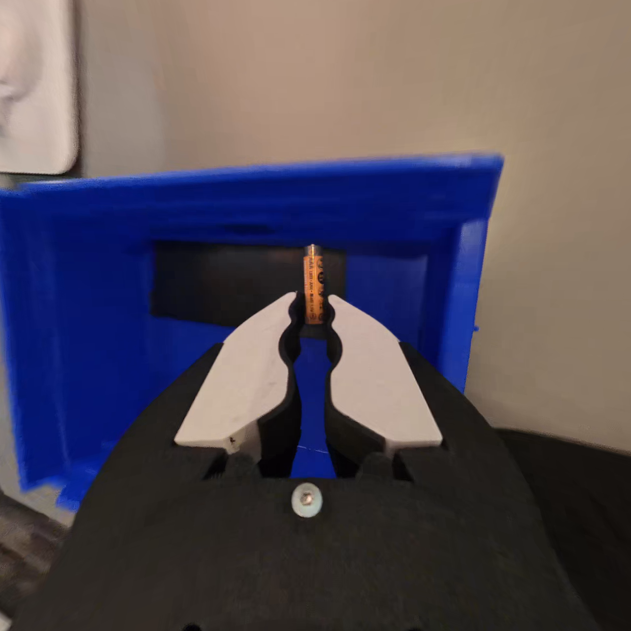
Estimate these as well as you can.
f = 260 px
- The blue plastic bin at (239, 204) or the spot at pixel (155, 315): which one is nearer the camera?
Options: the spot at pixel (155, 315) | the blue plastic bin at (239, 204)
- the blue plastic bin at (239, 204)
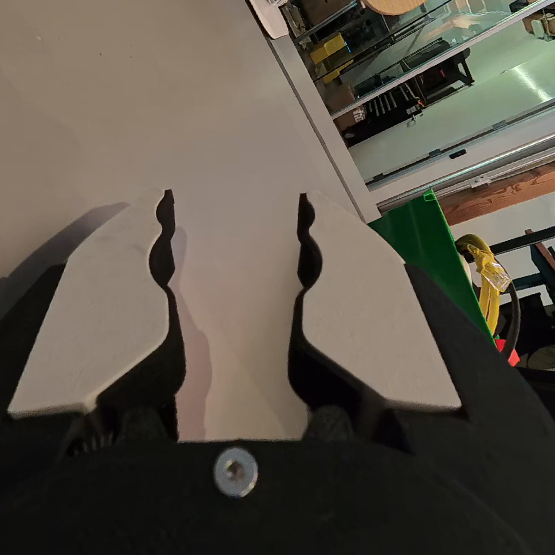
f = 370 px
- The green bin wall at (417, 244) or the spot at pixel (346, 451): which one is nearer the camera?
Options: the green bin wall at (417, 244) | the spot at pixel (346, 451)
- the spot at pixel (346, 451)
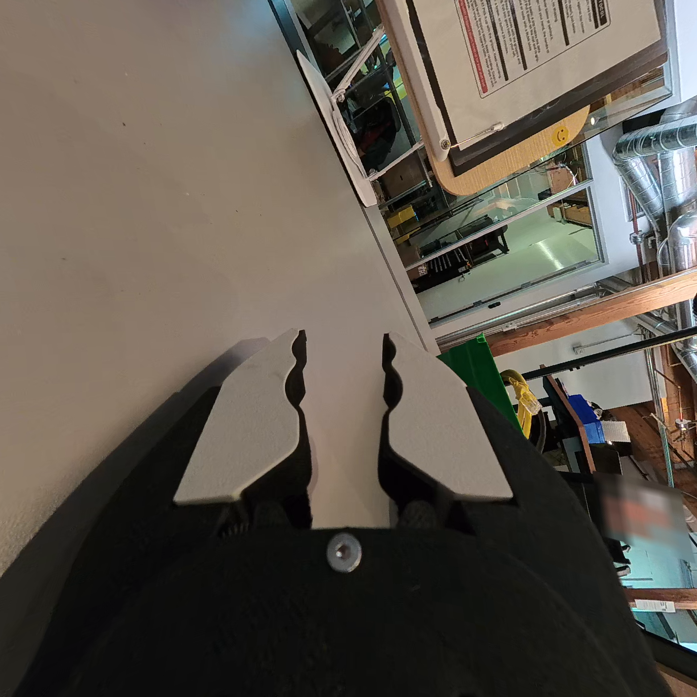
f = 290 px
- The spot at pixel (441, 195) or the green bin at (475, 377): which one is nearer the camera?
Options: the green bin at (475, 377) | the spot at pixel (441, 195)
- the green bin at (475, 377)
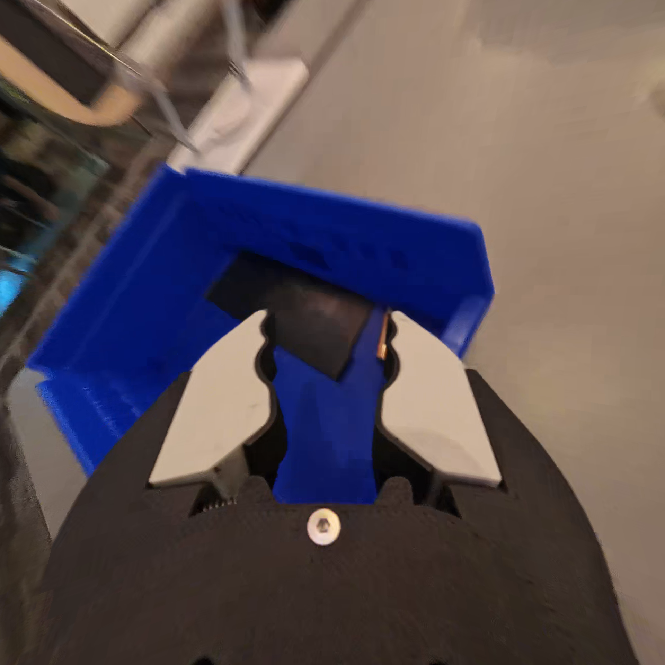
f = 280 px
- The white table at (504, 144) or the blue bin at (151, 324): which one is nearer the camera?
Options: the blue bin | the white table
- the white table
